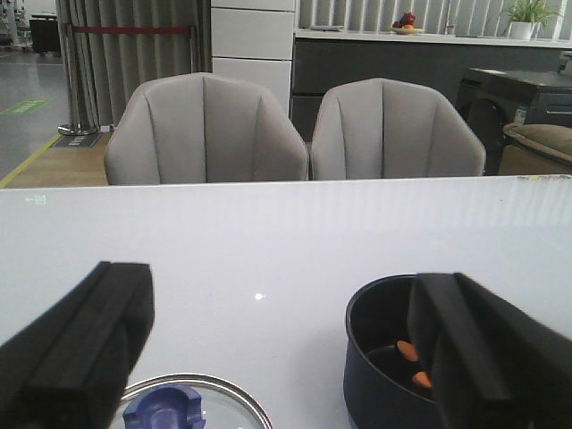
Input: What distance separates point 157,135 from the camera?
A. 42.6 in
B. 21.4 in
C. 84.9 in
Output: A.
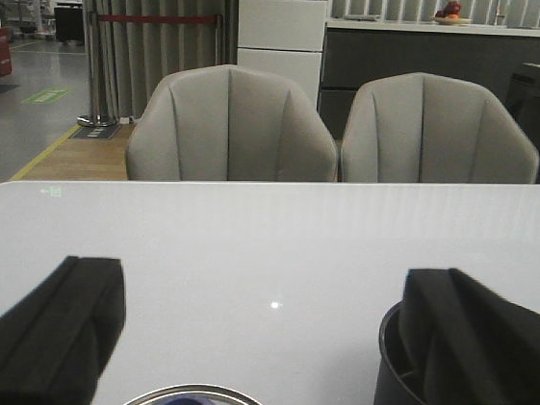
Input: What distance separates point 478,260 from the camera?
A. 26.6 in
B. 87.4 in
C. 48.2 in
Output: A.
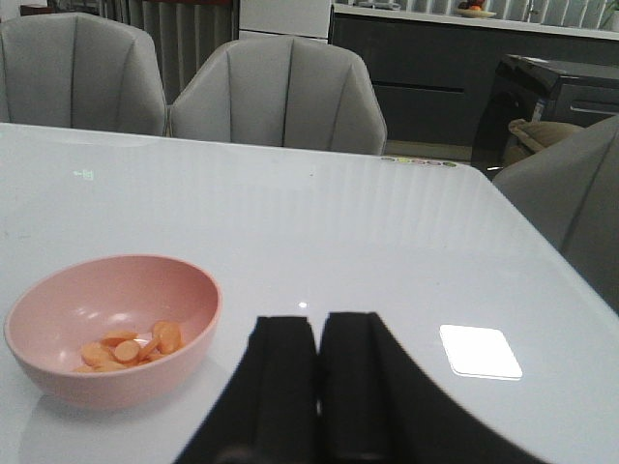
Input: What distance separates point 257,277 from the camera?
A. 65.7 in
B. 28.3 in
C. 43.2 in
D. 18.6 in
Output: D.
